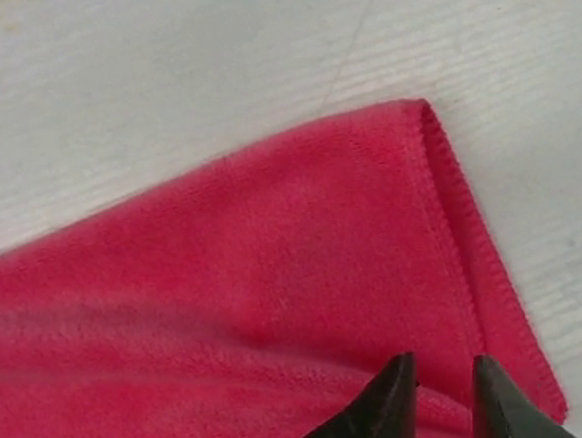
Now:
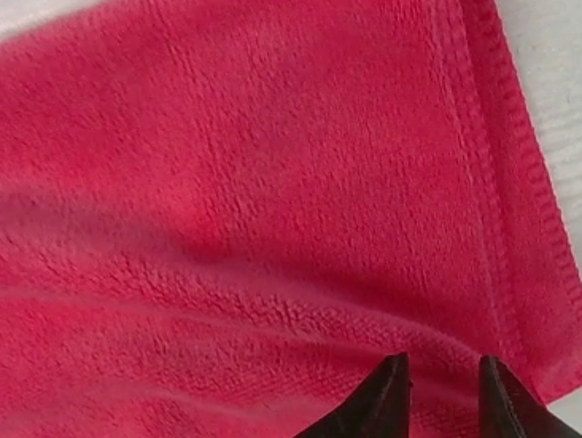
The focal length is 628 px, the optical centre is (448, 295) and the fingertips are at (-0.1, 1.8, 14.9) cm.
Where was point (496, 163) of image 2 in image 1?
[464, 262]
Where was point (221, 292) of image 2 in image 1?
[268, 364]
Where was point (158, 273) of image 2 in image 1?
[223, 353]
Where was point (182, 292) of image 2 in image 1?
[239, 366]
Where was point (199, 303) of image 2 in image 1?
[252, 373]
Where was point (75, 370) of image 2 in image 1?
[156, 437]
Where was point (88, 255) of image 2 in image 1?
[174, 342]
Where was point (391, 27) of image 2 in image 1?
[382, 174]
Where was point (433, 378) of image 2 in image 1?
[430, 431]
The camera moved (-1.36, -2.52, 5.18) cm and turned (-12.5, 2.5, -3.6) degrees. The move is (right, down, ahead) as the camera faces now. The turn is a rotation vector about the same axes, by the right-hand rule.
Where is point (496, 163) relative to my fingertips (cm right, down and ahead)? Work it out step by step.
In image 1: (464, 262)
Lens distortion: small
With the camera's turn undone = (464, 262) rotated by (12.5, -2.5, 3.6) degrees = (443, 121)
Shift in x = 443 - 496 = -53 px
Pixels from centre = 443 - 448 = -5 px
Depth = (focal length * move right - pixels from centre * move ahead) / shift = (628 * (-1.36) - (-5) * 5.18) / (-53) = (-854.08 - (-25.9)) / (-53) = -828.18 / (-53) = 15.6 cm
Right of the camera = (x - centre x) * depth / focal length = (496 - 448) * 15.6 / 628 = 1.2 cm
Down from the camera = (y - centre y) * depth / focal length = (163 - 295) * 15.6 / 628 = -3.3 cm
Offset = (right, down, depth) - fingertips = (1.2, -3.3, 15.6) - (-0.1, 1.8, 14.9) = (1.3, -5.1, 0.7) cm
Between the fingers? no
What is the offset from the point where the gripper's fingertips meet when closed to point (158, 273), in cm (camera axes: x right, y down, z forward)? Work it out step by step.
In image 1: (223, 353)
Lens distortion: small
With the camera's turn undone = (223, 353) rotated by (12.5, -2.5, 3.6) degrees = (191, 200)
Shift in y = 200 - 273 = -73 px
Pixels from centre = 200 - 295 = -95 px
Depth = (focal length * move down - pixels from centre * move ahead) / shift = (628 * (-2.52) - (-95) * 5.18) / (-73) = (-1582.56 - (-492.1)) / (-73) = -1090.46 / (-73) = 14.9 cm
Right of the camera = (x - centre x) * depth / focal length = (158 - 448) * 14.9 / 628 = -6.9 cm
Down from the camera = (y - centre y) * depth / focal length = (273 - 295) * 14.9 / 628 = -0.5 cm
Offset = (right, down, depth) - fingertips = (-6.9, -0.5, 14.9) - (-0.1, 1.8, 14.9) = (-6.8, -2.3, 0.0) cm
Between the fingers? no
